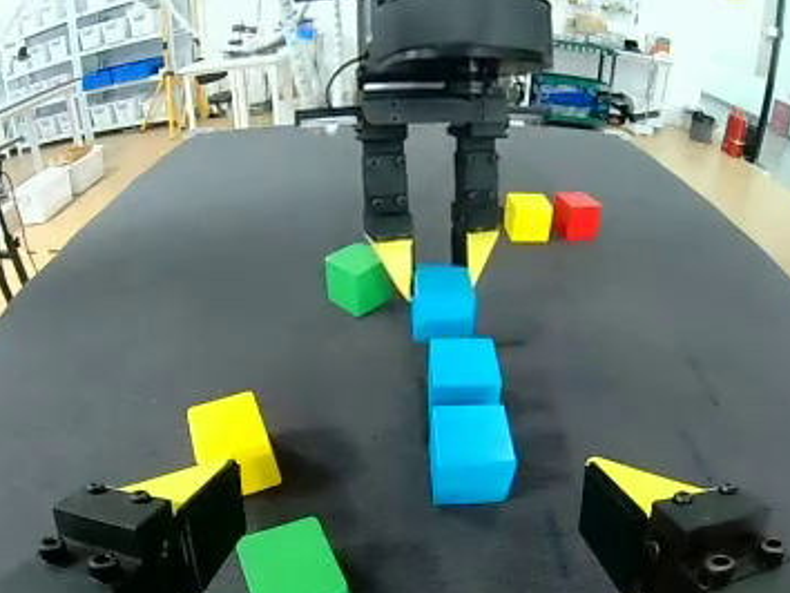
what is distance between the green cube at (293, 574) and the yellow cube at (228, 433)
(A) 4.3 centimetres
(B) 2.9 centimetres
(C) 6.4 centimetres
(C) 6.4 centimetres
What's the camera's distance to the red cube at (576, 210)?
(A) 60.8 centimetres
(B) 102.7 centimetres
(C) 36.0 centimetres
(C) 36.0 centimetres
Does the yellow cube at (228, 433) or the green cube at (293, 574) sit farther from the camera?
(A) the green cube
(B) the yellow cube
(B) the yellow cube
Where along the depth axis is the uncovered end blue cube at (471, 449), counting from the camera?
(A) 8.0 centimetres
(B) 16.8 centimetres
(B) 16.8 centimetres
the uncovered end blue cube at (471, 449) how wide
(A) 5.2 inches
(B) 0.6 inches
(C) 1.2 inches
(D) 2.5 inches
(C) 1.2 inches
